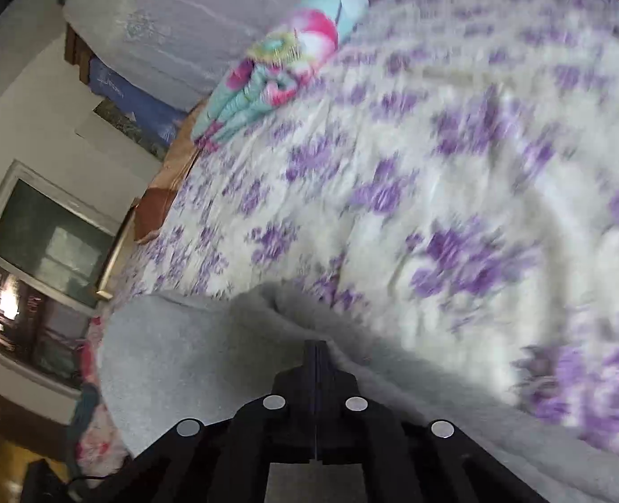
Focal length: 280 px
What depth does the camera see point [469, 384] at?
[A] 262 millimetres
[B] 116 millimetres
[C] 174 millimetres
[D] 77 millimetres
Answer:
[D] 77 millimetres
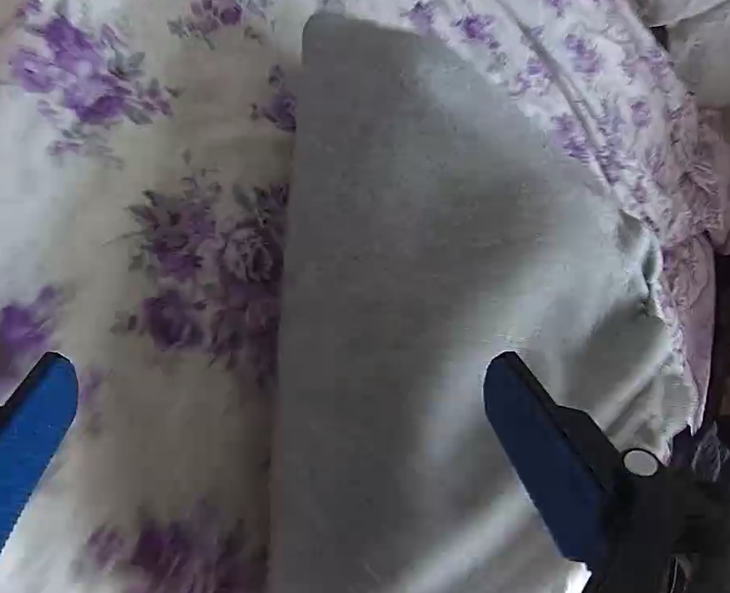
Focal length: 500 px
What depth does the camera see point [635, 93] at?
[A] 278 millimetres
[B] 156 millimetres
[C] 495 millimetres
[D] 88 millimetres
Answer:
[C] 495 millimetres
